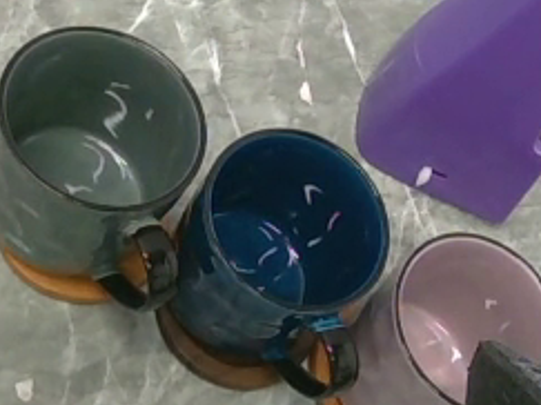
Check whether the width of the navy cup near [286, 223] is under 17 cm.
Yes.
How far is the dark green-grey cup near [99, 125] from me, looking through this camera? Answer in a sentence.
I'd say 42.9 cm.
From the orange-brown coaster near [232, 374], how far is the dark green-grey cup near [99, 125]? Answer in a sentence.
It comes to 14.0 cm.
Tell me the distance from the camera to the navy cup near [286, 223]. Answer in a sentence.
The depth is 44.4 cm.
